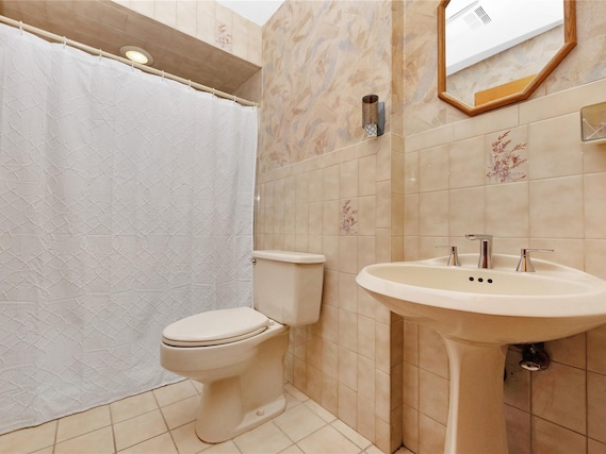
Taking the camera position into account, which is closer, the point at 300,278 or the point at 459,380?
the point at 459,380

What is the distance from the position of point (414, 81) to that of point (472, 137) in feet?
1.11

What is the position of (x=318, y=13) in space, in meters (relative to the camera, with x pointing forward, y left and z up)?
(1.40, -0.08, 1.07)

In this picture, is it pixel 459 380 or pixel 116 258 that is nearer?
pixel 459 380

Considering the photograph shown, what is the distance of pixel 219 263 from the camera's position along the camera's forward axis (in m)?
1.62

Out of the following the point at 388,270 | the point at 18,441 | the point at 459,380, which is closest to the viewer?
the point at 459,380

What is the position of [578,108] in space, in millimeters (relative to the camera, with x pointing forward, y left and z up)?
(750, -725, 311)

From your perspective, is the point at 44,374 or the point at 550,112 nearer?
the point at 550,112

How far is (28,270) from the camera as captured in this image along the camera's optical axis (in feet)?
3.69

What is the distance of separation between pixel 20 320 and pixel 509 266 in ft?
5.91

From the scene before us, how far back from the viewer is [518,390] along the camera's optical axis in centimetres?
84

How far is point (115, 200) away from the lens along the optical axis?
4.30ft

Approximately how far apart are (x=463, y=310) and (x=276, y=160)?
1383mm

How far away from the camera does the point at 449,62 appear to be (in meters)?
1.00

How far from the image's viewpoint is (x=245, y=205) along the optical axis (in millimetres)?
1686

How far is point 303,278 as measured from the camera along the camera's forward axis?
1222 mm

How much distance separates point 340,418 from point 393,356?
43 centimetres

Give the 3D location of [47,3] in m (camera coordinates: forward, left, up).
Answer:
(1.33, 1.25, 1.09)

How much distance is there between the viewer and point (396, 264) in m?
0.88

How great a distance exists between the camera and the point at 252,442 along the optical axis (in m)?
1.09

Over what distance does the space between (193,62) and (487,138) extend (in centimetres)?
175

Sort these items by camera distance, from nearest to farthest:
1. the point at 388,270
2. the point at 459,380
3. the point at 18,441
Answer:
the point at 459,380, the point at 388,270, the point at 18,441

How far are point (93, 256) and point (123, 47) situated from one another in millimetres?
1231
